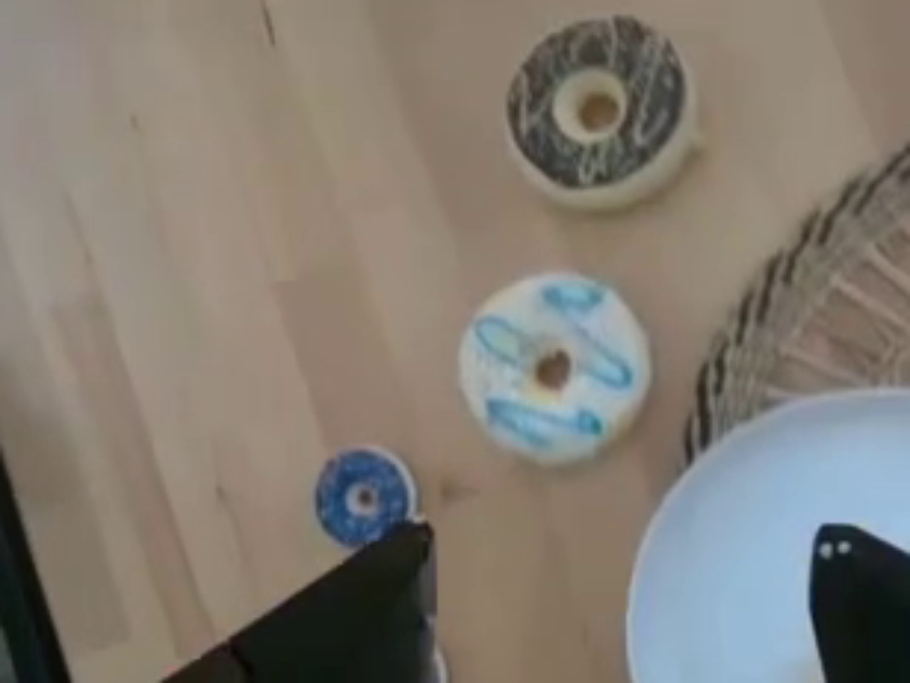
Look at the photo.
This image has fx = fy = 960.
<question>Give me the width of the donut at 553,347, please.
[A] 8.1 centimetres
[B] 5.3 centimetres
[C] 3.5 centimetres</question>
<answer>A</answer>
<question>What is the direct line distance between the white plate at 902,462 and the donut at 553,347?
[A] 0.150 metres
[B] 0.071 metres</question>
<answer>A</answer>
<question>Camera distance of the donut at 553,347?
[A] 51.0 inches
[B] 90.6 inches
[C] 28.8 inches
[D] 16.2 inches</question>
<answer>D</answer>
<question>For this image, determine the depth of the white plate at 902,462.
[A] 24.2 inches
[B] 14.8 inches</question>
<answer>B</answer>
